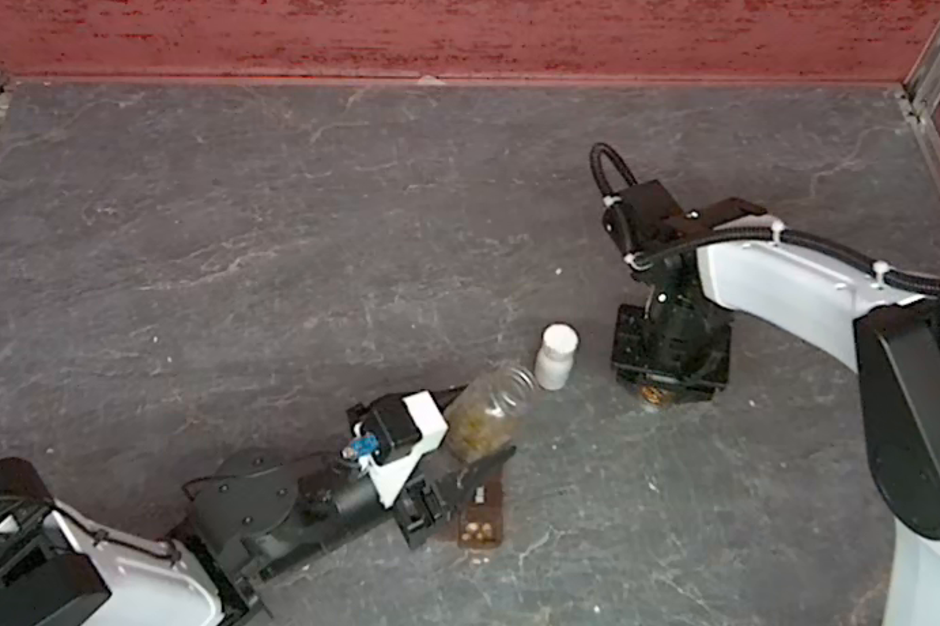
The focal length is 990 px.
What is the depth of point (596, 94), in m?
1.229
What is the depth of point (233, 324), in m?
1.026
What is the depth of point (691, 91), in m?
1.239
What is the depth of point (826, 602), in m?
0.854
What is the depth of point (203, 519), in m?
0.633
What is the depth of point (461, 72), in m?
1.269
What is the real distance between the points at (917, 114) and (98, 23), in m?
1.037
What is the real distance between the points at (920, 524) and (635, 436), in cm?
41.5
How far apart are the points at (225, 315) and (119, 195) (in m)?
0.216
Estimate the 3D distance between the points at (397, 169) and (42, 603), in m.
0.745
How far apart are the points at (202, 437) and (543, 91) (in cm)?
58.8
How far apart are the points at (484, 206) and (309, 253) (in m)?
0.207
